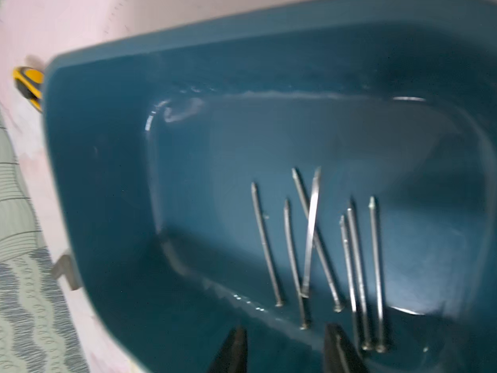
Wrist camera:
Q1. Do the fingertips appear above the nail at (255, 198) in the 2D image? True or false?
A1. false

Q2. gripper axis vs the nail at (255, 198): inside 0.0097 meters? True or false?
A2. false

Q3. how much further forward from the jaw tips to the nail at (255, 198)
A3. 7.9 centimeters

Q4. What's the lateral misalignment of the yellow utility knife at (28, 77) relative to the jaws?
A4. left: 27.3 centimeters

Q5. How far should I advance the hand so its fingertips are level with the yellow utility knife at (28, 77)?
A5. 23.8 centimeters

